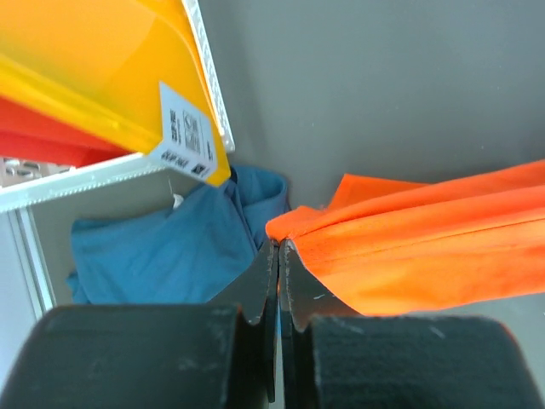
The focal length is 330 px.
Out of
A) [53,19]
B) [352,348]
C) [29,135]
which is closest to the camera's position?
[352,348]

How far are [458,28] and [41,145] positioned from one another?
49.6 centimetres

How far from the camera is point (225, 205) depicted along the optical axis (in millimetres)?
378

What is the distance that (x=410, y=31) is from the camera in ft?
1.409

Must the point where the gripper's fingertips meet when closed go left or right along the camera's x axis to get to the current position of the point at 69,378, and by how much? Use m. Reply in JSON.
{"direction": "left", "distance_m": 0.020}

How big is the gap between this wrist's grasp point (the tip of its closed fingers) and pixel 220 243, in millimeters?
261

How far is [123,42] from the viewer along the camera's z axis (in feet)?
0.751

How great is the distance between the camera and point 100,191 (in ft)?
1.408

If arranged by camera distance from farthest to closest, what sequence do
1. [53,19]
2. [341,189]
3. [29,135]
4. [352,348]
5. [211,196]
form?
1. [341,189]
2. [211,196]
3. [29,135]
4. [53,19]
5. [352,348]

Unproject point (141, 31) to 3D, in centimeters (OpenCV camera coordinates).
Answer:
(-10.3, -13.1, 25.0)

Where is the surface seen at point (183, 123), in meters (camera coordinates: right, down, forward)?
(-0.076, -0.067, 0.272)

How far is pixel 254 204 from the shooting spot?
393mm

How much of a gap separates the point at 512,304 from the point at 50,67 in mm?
528

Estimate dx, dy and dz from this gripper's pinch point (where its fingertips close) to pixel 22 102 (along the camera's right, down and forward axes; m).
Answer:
(-0.131, -0.071, 0.018)

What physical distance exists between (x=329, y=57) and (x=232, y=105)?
142mm

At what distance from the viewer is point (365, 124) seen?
0.430 metres

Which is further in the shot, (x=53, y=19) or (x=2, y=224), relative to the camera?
(x=2, y=224)

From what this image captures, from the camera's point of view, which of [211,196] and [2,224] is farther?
[2,224]

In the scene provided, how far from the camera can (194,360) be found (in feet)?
0.102

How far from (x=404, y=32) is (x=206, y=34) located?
0.258 meters

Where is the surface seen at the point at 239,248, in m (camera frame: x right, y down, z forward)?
(-0.044, 0.051, 0.395)

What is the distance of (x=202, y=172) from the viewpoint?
29.7 cm

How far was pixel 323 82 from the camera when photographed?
431mm

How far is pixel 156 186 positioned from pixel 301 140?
196mm

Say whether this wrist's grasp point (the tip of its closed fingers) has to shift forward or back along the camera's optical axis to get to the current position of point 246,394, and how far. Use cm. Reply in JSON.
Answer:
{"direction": "back", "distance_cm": 9.5}

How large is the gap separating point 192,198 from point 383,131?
25.5 centimetres

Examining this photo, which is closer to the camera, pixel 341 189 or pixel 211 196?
pixel 211 196
